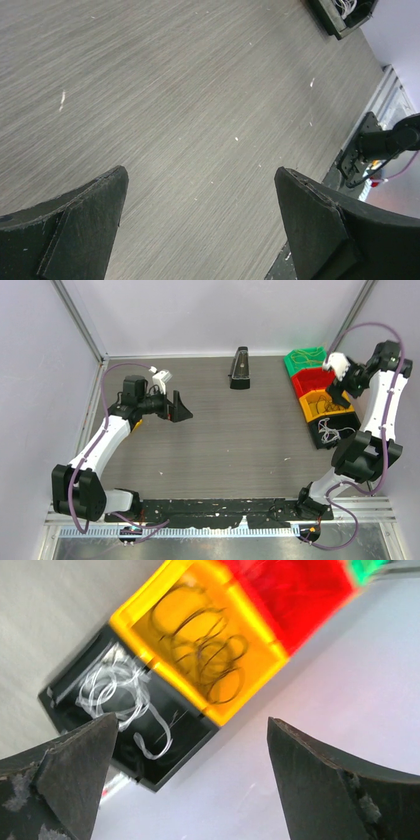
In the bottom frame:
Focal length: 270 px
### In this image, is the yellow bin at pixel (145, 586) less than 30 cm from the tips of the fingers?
yes

